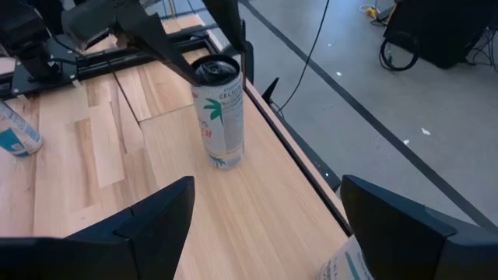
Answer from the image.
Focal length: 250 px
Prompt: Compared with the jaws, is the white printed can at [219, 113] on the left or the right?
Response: Left for the white printed can at [219, 113].

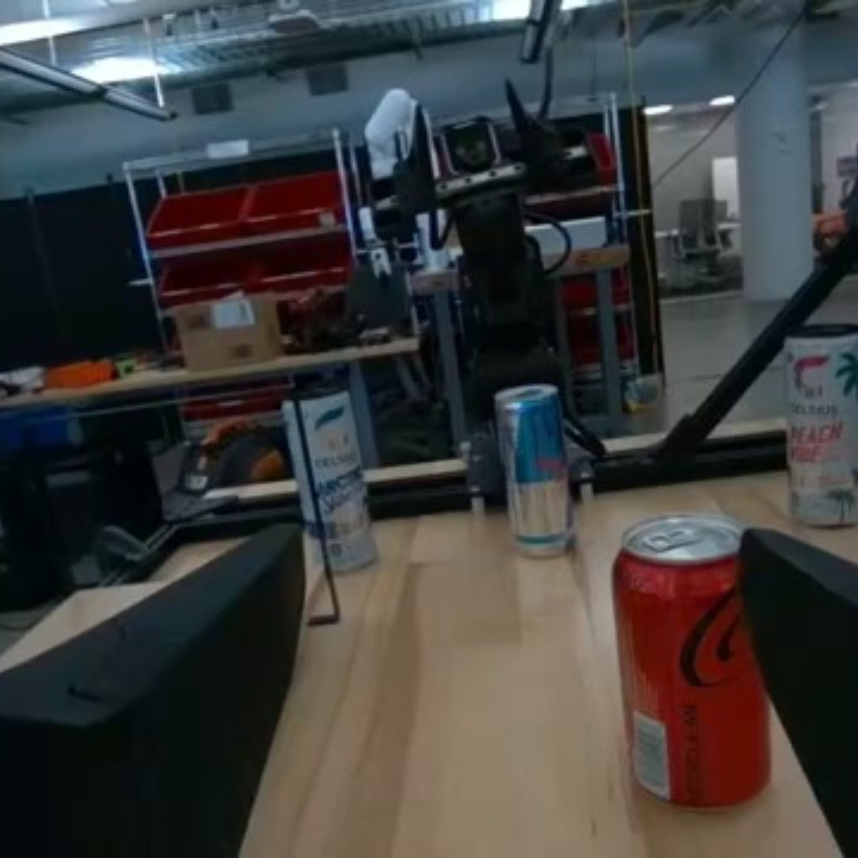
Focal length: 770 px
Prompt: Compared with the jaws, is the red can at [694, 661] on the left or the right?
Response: Right for the red can at [694, 661].

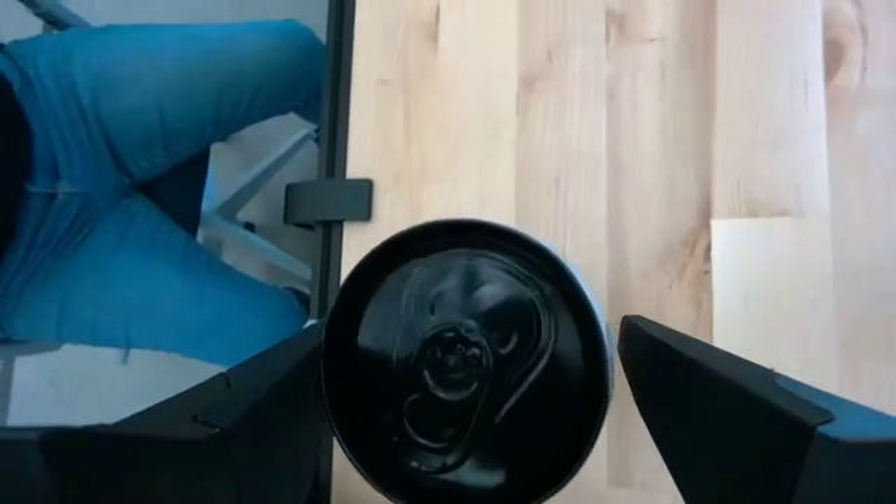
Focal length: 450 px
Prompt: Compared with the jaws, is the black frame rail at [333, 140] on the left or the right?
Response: Left for the black frame rail at [333, 140].

